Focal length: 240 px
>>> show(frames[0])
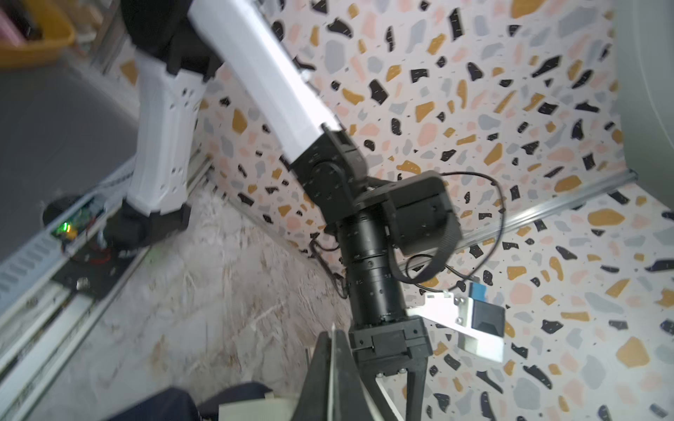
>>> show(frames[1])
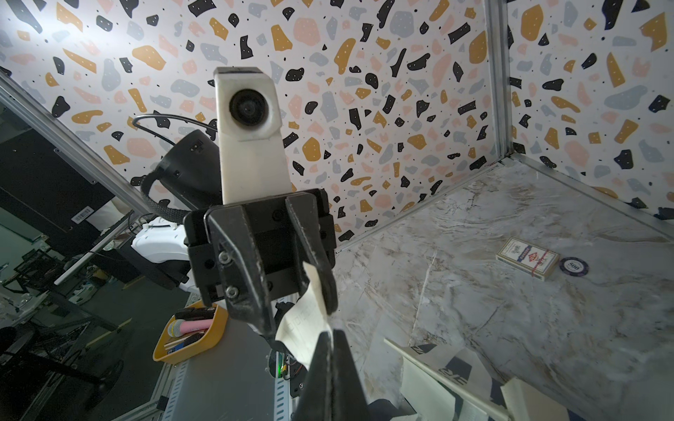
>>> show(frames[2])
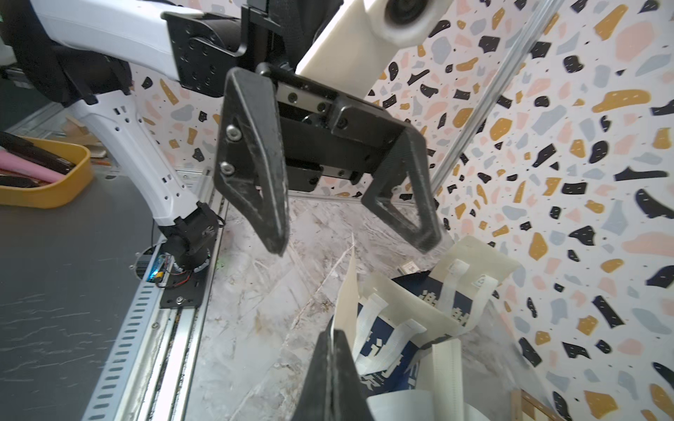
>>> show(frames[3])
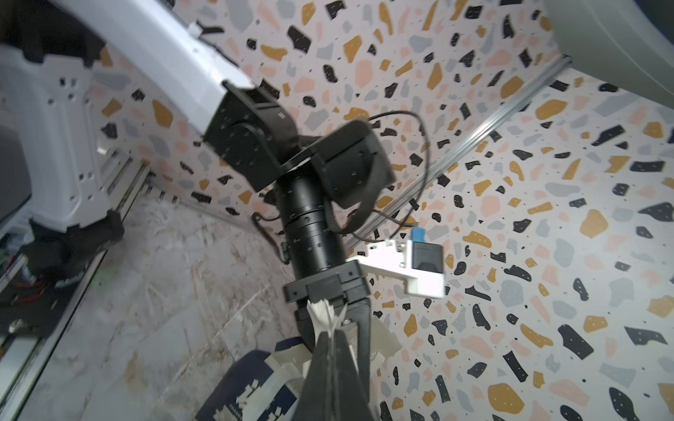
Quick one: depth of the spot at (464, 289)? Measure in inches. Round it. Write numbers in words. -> Twenty-six inches
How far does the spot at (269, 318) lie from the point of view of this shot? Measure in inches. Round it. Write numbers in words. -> Twenty-four inches
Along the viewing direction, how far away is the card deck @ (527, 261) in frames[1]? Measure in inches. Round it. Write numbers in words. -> Nineteen inches
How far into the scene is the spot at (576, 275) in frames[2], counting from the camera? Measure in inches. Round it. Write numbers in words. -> Twenty inches
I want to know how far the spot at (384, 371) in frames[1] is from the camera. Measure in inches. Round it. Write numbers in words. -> Nineteen inches
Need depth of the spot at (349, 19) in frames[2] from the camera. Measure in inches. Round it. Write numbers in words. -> Five inches
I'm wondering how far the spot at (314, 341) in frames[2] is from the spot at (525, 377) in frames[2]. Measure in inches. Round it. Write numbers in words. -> Twenty inches
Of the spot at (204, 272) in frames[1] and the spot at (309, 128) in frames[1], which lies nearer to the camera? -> The spot at (204, 272) in frames[1]
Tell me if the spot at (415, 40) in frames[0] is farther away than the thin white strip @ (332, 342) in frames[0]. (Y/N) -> Y
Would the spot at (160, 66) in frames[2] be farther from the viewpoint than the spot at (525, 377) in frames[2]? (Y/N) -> N
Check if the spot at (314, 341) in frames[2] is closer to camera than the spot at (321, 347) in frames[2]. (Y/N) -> N
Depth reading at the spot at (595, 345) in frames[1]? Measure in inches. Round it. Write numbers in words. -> Fifteen inches
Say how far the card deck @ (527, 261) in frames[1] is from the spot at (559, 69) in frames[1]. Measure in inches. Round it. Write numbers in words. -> Fifteen inches
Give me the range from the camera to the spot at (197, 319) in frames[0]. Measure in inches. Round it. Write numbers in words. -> Nineteen inches
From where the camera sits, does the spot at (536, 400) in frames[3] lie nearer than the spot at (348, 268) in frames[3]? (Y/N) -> N
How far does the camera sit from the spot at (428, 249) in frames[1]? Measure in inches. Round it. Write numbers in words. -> Twenty-five inches
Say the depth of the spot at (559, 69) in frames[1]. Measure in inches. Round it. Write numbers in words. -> Twenty inches
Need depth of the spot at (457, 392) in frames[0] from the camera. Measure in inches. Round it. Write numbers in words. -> Twenty-five inches
